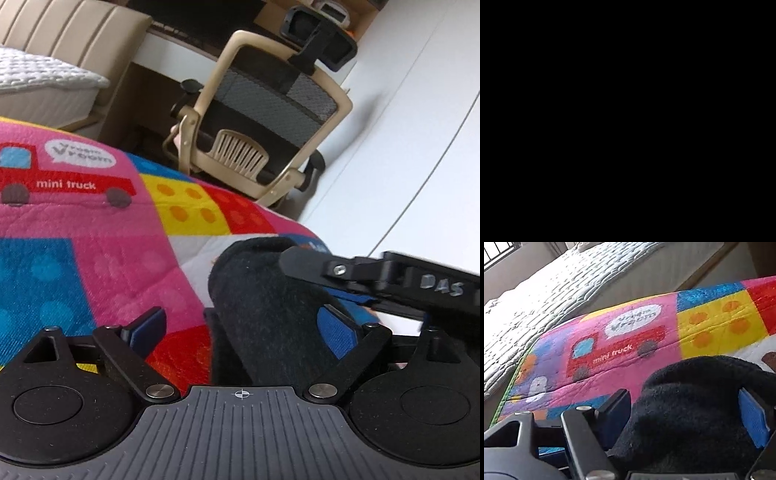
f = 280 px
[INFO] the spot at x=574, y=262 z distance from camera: 1355 mm
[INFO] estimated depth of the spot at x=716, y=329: 289 mm
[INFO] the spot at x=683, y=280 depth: 957 mm
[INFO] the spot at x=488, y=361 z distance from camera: 731 mm
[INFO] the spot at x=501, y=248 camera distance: 2453 mm
